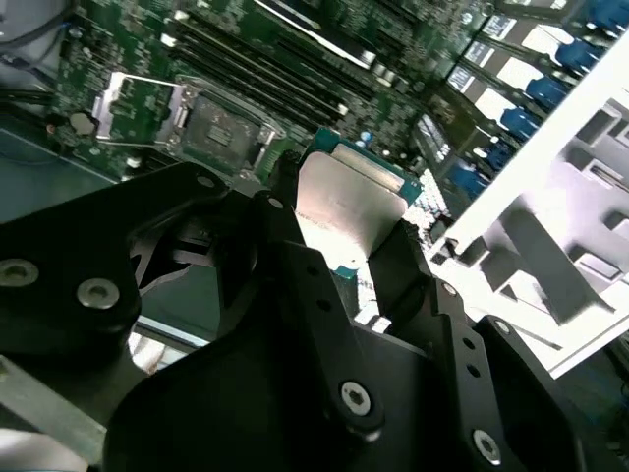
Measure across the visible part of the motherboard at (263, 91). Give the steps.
Actual span ≈ 31.7 cm
Edge pixels: (55, 91), (424, 91)
Span in pixels = 424 − 55 = 369 px
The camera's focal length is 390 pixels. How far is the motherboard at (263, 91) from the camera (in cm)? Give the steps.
Distance from the camera = focal length × actual span / span in pixels = 390 × 31.7 / 369 = 33.5 cm
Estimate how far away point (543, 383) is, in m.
0.090
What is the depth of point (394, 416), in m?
0.069
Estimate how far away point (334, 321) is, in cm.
7.5
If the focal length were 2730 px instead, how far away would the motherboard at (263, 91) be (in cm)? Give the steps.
Distance from the camera = focal length × actual span / span in pixels = 2730 × 31.7 / 369 = 234.5 cm
